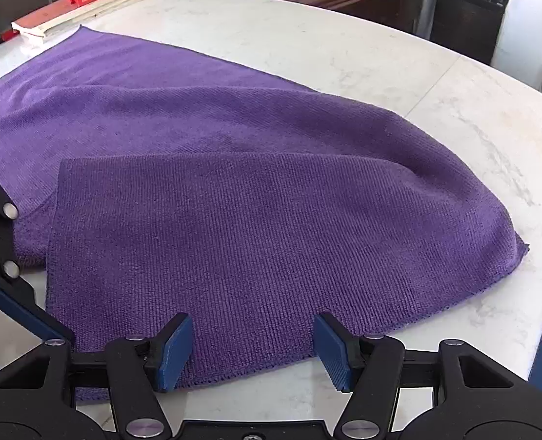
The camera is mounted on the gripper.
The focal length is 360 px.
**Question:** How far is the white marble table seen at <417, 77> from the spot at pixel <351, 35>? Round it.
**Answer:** 12 cm

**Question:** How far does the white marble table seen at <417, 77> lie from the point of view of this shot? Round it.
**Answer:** 34 cm

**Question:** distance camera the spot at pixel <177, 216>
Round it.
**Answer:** 21 cm

